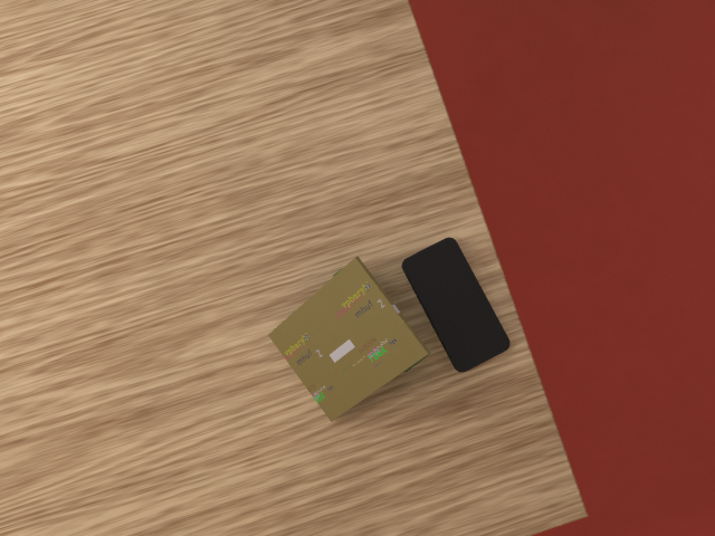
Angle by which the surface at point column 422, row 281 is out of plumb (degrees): 90
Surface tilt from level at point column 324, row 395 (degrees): 39
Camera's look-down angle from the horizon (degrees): 83
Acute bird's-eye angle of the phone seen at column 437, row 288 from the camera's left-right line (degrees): 63
